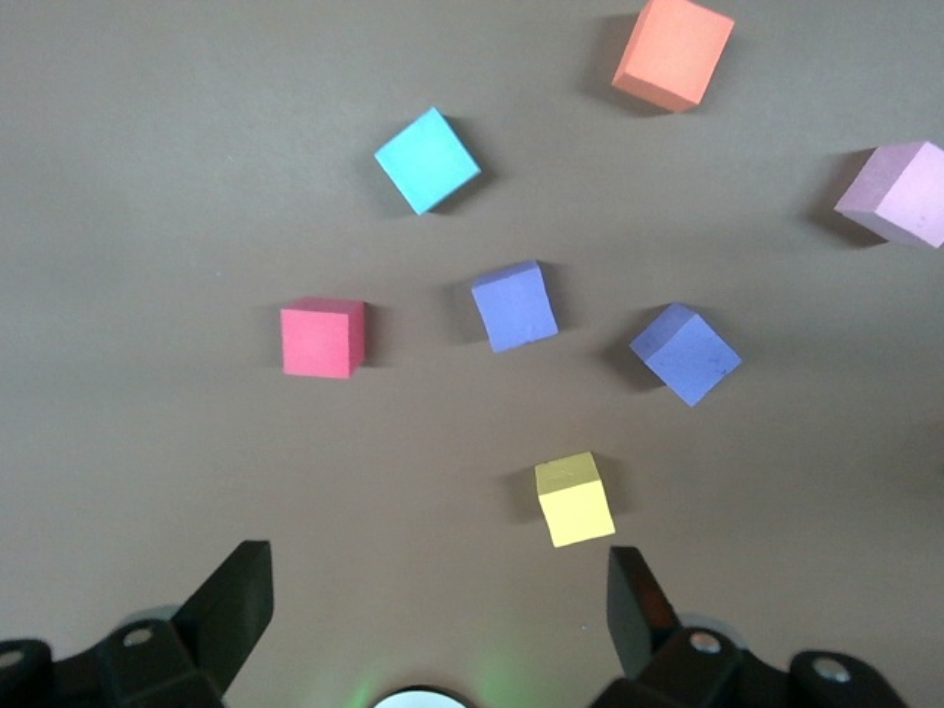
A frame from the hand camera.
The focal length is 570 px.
If paint floods the photo upward from the bottom, does the yellow block at (571, 494) stay clear of it longer than the light blue block at (509, 295)?
no
If the picture were gradually cropped from its left side, which of the light blue block at (509, 295) or the orange block at (680, 37) would survive longer?
the orange block
Which direction word would mislead someone about where the light blue block at (509, 295) is relative to the orange block at (680, 37), right or left?
right
If rows were numbered upward starting from the bottom edge, which of the light blue block at (509, 295) or the orange block at (680, 37) would be in a lower-numbered row?
the light blue block
